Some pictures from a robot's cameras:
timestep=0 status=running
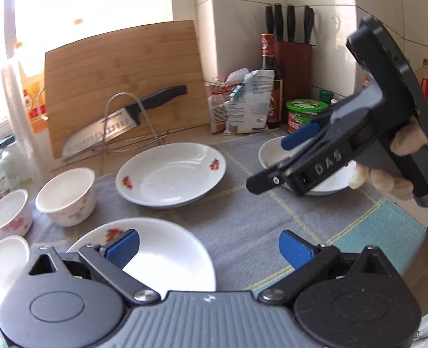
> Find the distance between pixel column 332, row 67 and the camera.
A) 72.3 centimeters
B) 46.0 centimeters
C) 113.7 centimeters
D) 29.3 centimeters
B
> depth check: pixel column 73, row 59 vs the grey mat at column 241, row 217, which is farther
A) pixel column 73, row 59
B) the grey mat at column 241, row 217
A
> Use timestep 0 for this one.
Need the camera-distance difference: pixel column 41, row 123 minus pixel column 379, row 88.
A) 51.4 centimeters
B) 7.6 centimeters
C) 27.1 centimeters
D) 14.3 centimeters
C
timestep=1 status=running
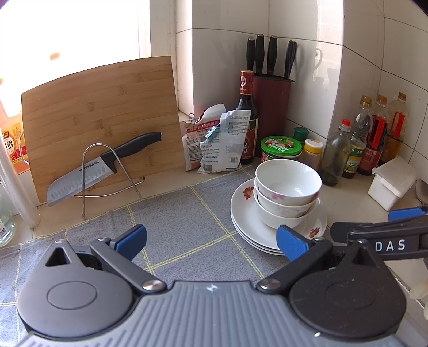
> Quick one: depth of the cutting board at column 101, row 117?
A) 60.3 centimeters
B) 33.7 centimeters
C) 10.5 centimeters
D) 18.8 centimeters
B
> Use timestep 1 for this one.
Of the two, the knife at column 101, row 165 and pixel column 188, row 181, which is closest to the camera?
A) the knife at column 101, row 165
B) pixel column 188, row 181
A
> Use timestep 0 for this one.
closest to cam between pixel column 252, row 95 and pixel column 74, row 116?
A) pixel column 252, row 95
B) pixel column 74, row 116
B
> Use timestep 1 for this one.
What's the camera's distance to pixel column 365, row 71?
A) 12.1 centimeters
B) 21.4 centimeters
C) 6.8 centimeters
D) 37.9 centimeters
D
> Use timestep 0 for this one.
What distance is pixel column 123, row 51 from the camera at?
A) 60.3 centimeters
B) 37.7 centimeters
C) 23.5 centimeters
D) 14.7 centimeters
B
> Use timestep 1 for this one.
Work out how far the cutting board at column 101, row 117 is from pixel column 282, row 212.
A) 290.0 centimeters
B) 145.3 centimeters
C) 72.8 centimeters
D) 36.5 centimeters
D
